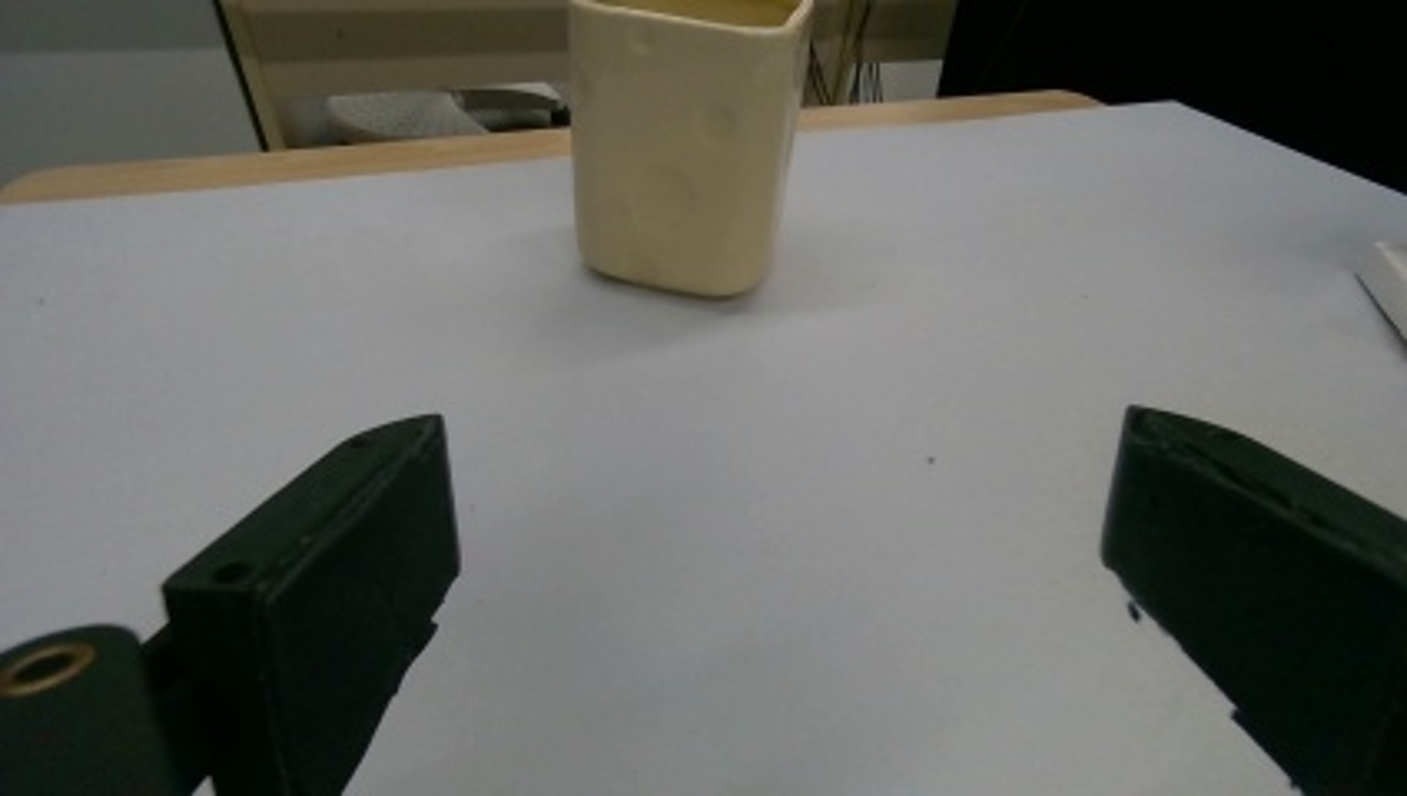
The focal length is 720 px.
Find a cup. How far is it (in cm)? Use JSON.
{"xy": [688, 140], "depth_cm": 25.9}
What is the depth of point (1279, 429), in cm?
27.6
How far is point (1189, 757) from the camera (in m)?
0.176
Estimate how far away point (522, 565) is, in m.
0.202
